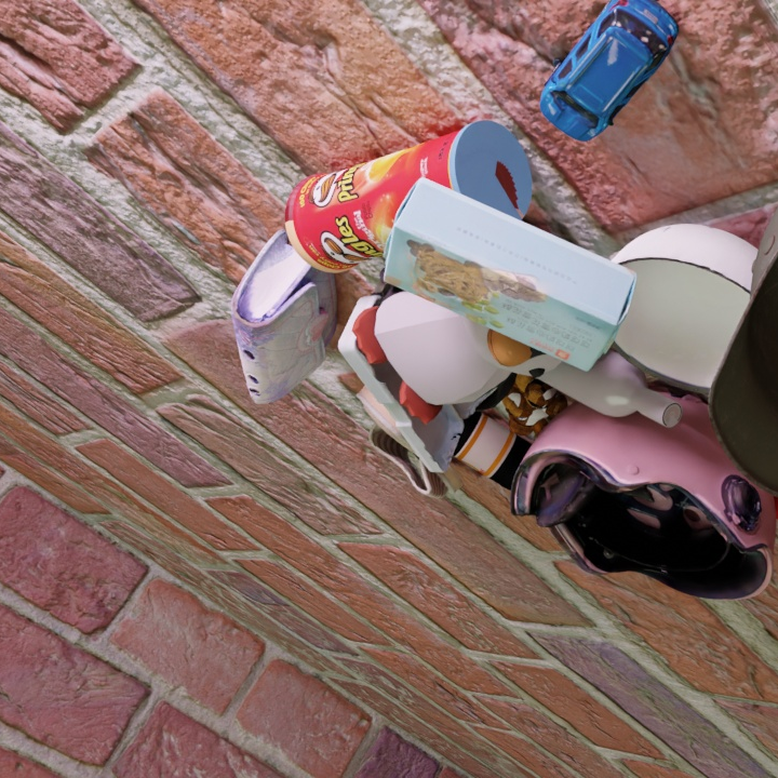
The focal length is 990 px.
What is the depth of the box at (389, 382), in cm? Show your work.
Edges: (347, 319), (454, 450)
Real size parallel to the image plane ~ 16.2 cm
Size in the image = sqrt((454 - 347)**2 + (450 - 319)**2) = 169 px
Depth = focal length * real size / size in the image = 990 * 16.2 / 169 = 94.9 cm
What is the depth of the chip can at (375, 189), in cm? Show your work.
Edges: (285, 231), (528, 160)
Real size parallel to the image plane ~ 20.5 cm
Size in the image = sqrt((528 - 285)**2 + (231 - 160)**2) = 253 px
Depth = focal length * real size / size in the image = 990 * 20.5 / 253 = 80.2 cm
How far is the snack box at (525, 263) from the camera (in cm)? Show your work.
Edges: (393, 224), (620, 325)
Real size parallel to the image plane ~ 17.9 cm
Size in the image = sqrt((620 - 393)**2 + (325 - 224)**2) = 248 px
Depth = focal length * real size / size in the image = 990 * 17.9 / 248 = 71.5 cm
